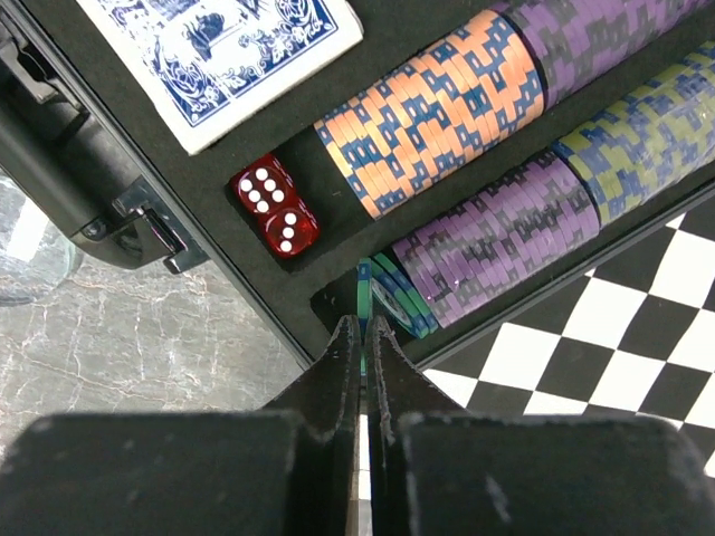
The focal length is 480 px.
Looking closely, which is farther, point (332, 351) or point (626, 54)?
point (626, 54)

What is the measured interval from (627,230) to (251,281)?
0.15m

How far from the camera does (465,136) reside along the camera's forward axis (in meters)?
0.15

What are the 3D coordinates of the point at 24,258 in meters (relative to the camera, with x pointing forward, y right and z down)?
(0.216, -0.147, -0.004)

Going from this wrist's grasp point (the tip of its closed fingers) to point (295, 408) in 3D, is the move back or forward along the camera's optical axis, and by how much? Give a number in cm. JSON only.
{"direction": "back", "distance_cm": 7.1}

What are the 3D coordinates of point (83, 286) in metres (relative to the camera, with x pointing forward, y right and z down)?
(0.226, -0.127, 0.009)

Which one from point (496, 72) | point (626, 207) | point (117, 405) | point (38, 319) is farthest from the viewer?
point (117, 405)

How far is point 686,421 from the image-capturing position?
29.9 cm

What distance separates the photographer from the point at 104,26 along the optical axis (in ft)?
0.46

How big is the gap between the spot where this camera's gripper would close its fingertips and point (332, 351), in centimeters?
4.0

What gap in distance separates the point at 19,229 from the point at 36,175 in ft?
0.13

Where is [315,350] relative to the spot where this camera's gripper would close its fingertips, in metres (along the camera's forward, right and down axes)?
(0.042, -0.019, 0.015)

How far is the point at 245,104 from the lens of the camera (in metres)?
0.15

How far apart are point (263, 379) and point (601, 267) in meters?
0.19

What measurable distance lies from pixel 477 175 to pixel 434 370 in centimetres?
12.7

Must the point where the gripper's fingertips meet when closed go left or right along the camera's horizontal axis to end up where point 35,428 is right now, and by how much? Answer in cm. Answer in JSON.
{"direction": "left", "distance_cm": 2.5}

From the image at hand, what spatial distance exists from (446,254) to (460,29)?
0.07 meters

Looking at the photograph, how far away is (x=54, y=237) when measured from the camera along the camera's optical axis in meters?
0.21

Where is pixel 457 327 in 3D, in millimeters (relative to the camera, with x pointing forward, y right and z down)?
(196, 41, 24)

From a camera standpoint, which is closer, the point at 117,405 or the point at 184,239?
the point at 184,239

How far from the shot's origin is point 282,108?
0.16m

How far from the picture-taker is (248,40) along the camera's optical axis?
5.66 inches

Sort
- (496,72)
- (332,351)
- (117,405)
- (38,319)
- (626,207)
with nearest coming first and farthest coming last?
(332,351) < (496,72) < (626,207) < (38,319) < (117,405)

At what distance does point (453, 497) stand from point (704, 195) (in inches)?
8.19

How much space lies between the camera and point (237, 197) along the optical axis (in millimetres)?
173

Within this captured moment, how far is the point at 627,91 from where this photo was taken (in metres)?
0.17

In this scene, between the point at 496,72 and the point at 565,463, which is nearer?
the point at 565,463
